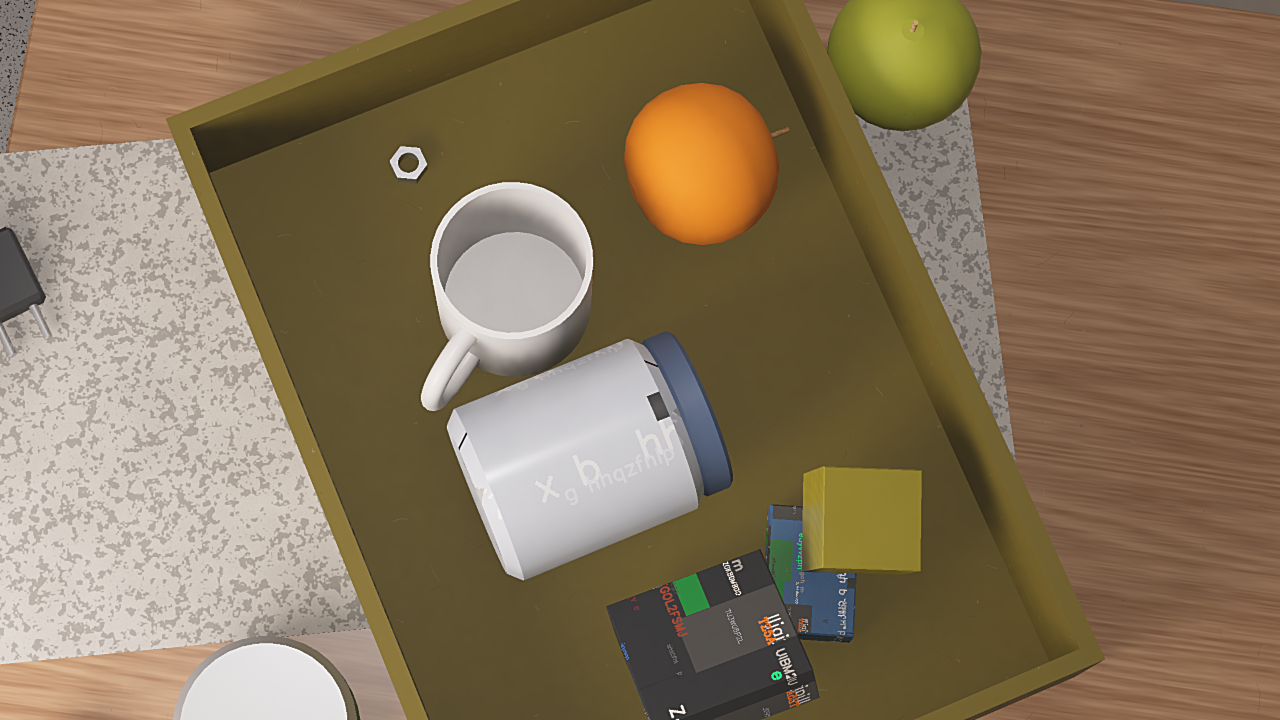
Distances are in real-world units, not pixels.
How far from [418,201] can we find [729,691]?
0.979 ft

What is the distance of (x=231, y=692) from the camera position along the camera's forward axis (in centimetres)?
124.2

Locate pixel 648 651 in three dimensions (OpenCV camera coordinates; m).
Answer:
(0.004, 0.133, 1.225)

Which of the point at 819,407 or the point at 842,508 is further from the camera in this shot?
the point at 819,407

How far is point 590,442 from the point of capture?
3.992 ft

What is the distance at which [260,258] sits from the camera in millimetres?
1321

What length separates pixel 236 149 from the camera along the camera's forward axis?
1.31 metres

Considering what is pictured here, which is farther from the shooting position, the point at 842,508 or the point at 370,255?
the point at 370,255

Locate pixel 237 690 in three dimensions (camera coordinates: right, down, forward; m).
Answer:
(-0.186, 0.152, 1.242)

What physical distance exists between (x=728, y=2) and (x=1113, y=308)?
24.6 centimetres

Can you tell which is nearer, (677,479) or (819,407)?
(677,479)

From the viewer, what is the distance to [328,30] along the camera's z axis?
4.435 feet

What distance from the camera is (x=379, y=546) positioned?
129.0 centimetres

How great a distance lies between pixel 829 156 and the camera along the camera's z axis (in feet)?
4.33

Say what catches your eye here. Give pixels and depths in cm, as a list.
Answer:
- nut [408, 154]: 132.9 cm
- mug [508, 285]: 131.7 cm

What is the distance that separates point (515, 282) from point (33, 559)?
267mm

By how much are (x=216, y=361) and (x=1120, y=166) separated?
45.8cm

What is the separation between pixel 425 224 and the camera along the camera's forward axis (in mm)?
1327
